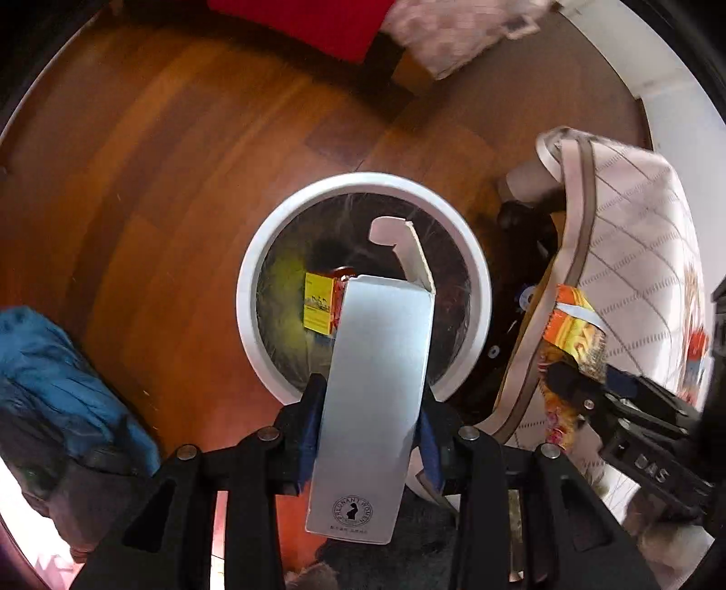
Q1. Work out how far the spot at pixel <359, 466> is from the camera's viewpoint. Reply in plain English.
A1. The spot at pixel <359, 466> sits 8.4 centimeters from the camera.

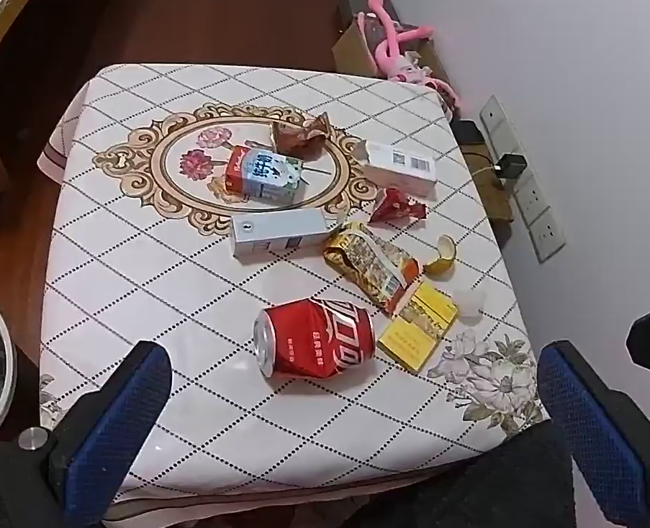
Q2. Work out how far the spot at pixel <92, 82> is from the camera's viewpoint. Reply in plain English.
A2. The spot at pixel <92, 82> sits 53.0 centimeters from the camera.

